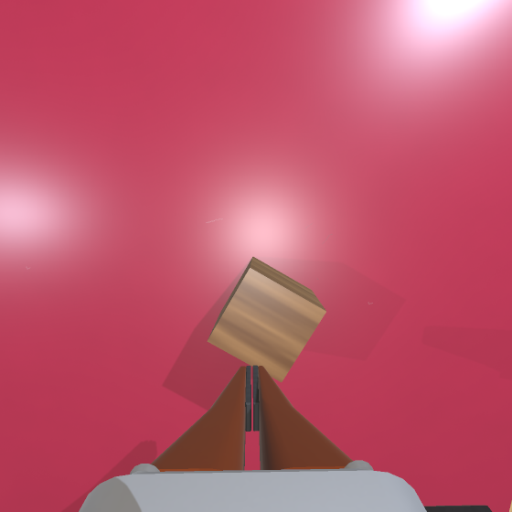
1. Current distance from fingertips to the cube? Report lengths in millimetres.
35 mm away.
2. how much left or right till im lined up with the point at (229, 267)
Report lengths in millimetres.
About 14 mm left, I think.
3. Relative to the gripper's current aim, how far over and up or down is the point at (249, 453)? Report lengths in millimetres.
Roughly 2 mm left and 101 mm down.
